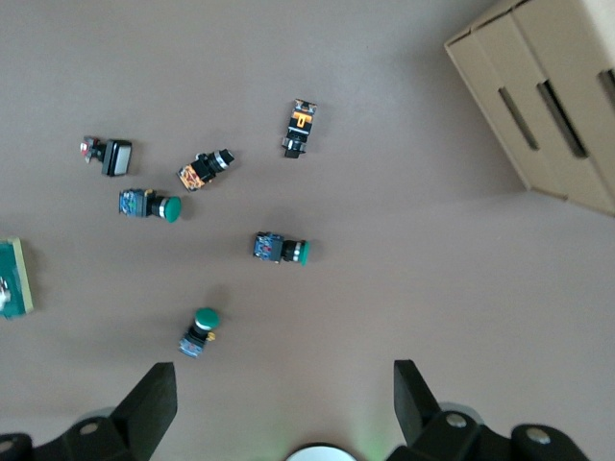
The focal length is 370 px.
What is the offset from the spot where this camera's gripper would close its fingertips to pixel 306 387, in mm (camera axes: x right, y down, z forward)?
(4, 208, 474)

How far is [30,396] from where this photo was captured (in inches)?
25.51

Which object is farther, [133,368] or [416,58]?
[133,368]

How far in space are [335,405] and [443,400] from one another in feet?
0.62

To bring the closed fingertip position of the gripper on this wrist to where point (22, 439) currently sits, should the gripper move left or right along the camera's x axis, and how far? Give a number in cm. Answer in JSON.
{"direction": "left", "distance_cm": 6.5}

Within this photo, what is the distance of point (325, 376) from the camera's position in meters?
0.63

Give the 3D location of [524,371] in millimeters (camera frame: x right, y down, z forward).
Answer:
(363, 236, 625)

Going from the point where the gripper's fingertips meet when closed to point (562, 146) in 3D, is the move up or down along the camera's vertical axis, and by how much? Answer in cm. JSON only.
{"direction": "up", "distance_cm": 14.9}

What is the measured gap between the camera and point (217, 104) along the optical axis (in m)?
0.51

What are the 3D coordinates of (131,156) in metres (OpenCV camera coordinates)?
(-0.254, -0.108, 0.526)

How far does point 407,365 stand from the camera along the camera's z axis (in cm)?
13.9

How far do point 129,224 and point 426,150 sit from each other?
44.8 cm

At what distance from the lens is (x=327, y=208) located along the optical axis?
0.55m

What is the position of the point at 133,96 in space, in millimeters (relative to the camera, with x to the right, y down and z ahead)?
(-241, -185, 503)

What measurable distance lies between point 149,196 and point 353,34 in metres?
0.35

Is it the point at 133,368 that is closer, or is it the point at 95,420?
the point at 95,420

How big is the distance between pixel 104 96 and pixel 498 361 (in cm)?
73.0

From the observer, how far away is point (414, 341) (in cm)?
61.0

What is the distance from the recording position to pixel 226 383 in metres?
0.64

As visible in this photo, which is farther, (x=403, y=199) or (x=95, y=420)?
(x=403, y=199)

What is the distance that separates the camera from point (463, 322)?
59.9cm

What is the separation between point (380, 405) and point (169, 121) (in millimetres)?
573

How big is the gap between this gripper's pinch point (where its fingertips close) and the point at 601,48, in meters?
0.30

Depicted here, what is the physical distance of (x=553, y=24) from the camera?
0.28 meters

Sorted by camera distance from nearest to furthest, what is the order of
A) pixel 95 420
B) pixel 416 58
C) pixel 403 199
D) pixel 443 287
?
1. pixel 95 420
2. pixel 416 58
3. pixel 403 199
4. pixel 443 287

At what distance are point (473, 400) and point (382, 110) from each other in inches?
20.18

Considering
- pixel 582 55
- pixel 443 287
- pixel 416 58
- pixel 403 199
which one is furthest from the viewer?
pixel 443 287
